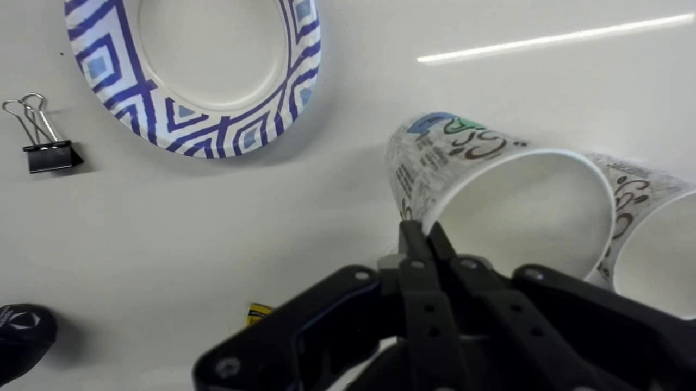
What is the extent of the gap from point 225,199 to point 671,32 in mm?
343

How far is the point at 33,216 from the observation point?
325mm

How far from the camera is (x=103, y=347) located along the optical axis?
382 mm

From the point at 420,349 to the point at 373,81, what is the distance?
23.4 cm

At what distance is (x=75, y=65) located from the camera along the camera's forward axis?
27.9cm

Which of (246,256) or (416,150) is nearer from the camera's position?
(416,150)

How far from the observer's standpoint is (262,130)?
266 millimetres

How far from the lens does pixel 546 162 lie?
17.7 cm

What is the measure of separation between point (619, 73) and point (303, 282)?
0.294m

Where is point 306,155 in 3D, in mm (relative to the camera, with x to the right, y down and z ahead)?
(-34, -34, 307)

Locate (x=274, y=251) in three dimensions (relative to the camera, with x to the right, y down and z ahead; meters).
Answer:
(-0.065, 0.045, 0.341)

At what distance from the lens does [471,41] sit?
275mm

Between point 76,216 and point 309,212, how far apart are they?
18.9 centimetres

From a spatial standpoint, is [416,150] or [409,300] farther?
[416,150]

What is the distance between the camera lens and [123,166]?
30.9cm

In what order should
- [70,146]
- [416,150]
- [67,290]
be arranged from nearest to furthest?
[416,150] → [70,146] → [67,290]

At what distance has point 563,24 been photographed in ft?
0.889

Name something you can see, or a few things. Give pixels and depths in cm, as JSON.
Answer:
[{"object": "counter", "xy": [244, 228], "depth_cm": 33.1}]
